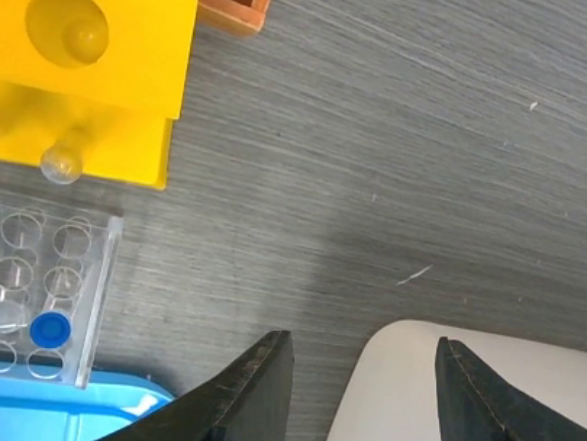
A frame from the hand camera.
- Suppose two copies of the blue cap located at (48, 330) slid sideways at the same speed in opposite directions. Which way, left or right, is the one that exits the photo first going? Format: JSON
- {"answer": "left"}
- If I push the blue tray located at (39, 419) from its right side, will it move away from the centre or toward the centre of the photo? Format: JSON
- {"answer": "away from the centre"}
